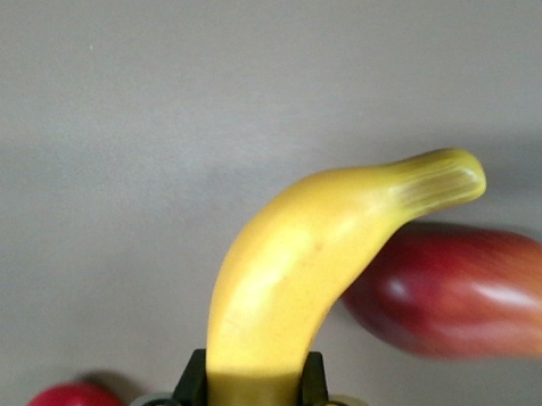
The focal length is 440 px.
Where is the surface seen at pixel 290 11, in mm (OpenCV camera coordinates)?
(11, -105, 246)

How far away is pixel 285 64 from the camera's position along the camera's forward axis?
0.816 feet

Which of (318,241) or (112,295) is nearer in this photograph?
(318,241)

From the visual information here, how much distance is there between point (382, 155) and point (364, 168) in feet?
0.381

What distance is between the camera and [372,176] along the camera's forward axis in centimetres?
12.8

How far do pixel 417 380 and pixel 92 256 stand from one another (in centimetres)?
21.6

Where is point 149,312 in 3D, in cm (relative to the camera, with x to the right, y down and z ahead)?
(-7.8, 7.0, 28.2)

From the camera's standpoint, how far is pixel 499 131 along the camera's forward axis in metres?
0.229

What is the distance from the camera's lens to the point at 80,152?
281 millimetres

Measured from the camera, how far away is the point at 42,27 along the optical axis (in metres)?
0.278

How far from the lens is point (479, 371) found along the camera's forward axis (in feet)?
0.798

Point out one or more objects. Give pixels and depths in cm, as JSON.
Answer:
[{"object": "round red fruit", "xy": [59, 398], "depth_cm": 25.9}, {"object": "long curved yellow banana", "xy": [292, 288], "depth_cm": 12.5}]

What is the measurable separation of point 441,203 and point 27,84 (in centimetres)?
26.7

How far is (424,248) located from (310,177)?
8.9 centimetres

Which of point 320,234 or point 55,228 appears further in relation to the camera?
point 55,228

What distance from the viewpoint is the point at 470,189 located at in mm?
125

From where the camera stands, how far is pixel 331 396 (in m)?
0.135

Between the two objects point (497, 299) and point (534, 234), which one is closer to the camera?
point (497, 299)
